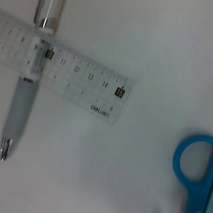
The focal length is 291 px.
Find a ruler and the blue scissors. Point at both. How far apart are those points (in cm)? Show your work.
Ruler: at (62, 73), depth ≈ 18.5 cm
Blue scissors: at (212, 170), depth ≈ 17.6 cm
Gap across the image ≈ 10.9 cm
Depth gap = 18.5 - 17.6 = 0.9 cm
Straight-line distance = sqrt(gap across the image^2 + depth gap^2) = sqrt(10.9^2 + 0.9^2) = 10.9 cm
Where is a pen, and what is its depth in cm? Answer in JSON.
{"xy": [26, 97], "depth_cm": 18.5}
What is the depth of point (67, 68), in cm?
18.4
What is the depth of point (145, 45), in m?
0.183
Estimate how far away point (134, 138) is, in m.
0.185
